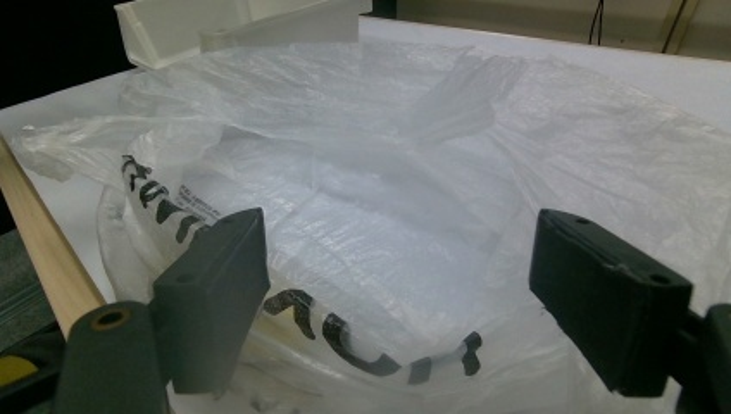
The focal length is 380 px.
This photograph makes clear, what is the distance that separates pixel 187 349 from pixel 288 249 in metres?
0.150

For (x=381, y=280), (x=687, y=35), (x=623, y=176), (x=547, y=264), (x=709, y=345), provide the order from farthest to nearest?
(x=687, y=35) → (x=623, y=176) → (x=381, y=280) → (x=547, y=264) → (x=709, y=345)

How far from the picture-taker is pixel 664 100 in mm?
310

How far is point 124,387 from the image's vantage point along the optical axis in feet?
0.161

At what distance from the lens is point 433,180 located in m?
0.272

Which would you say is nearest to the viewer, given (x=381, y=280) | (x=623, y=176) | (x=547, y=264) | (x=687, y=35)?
(x=547, y=264)

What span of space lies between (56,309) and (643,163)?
391 millimetres

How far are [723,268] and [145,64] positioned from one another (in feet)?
1.966

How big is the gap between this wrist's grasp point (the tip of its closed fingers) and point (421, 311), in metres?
0.083

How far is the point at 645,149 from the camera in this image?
0.864 ft

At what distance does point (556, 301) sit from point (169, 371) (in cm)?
8.5

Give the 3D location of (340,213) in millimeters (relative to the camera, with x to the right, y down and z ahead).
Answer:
(-15, 3, 246)

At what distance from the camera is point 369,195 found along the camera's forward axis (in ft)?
0.852

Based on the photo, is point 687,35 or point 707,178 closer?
point 707,178

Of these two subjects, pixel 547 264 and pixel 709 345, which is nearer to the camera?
pixel 709 345

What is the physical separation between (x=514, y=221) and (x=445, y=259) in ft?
0.193

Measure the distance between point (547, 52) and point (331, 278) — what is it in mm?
376

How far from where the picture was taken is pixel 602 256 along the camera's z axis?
7.3 cm

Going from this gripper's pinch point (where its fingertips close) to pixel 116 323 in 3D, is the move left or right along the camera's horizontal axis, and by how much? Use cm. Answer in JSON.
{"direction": "left", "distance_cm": 5.0}

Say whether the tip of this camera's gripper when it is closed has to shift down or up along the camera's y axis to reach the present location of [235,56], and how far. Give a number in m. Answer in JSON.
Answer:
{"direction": "up", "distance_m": 0.139}

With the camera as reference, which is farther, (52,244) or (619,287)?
(52,244)

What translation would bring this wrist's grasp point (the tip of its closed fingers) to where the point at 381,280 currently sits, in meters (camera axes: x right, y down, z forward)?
(0.000, 0.030, 0.085)

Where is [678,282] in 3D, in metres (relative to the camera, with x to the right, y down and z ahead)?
(0.054, 0.013, 0.064)

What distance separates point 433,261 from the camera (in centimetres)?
21.3

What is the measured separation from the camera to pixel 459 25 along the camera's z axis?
5.169 ft

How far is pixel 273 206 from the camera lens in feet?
0.823

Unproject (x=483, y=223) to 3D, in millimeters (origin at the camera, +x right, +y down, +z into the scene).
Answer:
(77, 10, 242)
